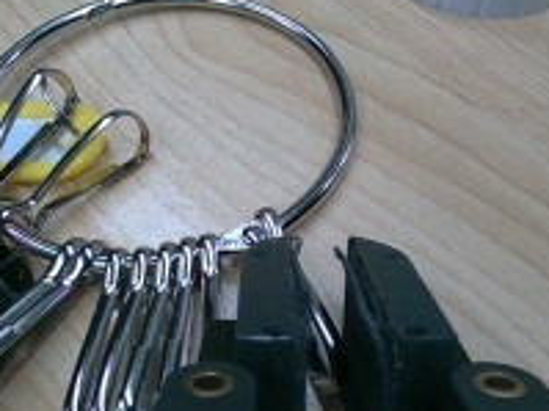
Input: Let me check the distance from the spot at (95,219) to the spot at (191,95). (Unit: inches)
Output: Approx. 1.6in
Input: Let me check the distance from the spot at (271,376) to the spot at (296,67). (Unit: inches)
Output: Approx. 3.8in
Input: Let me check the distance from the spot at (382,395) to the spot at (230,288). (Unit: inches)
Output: Approx. 1.6in
